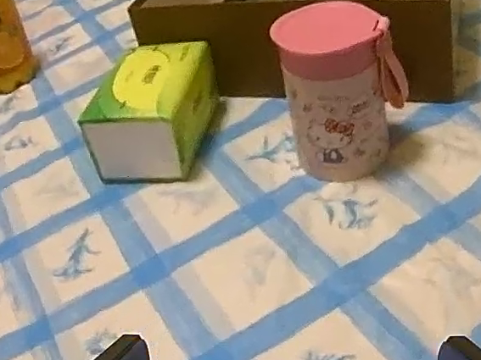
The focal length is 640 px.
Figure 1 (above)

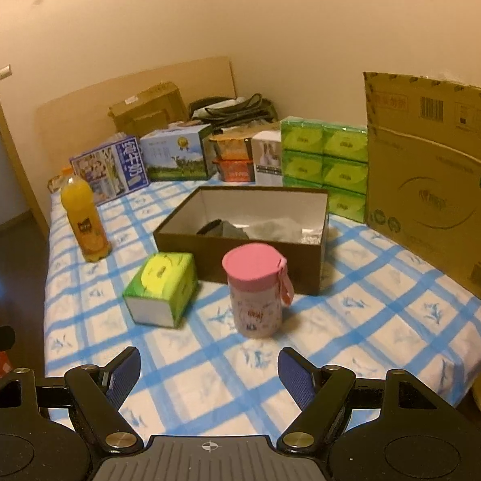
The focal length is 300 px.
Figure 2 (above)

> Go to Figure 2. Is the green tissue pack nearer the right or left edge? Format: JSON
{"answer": "left"}
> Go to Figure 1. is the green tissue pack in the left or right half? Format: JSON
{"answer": "left"}
